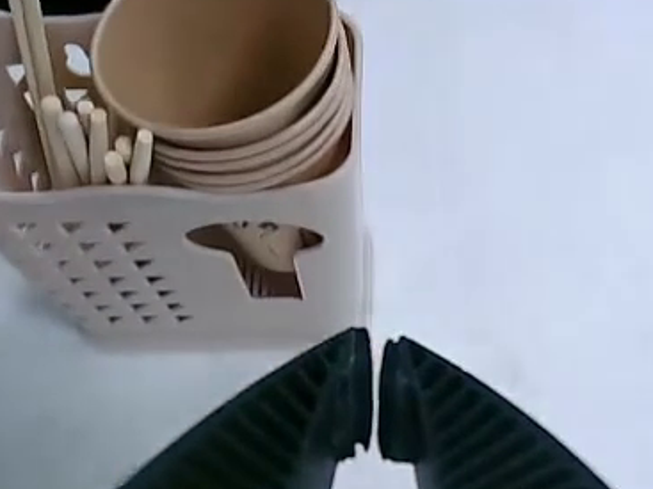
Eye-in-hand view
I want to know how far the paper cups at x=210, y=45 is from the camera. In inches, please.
Approx. 11.4 in
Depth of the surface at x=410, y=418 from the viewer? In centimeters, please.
Approx. 12.1 cm
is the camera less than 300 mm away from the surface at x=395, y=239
No
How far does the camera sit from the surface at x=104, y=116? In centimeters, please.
Approx. 23.6 cm
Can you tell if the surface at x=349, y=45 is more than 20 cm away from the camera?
Yes
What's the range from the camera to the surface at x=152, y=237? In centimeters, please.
Approx. 29.4 cm
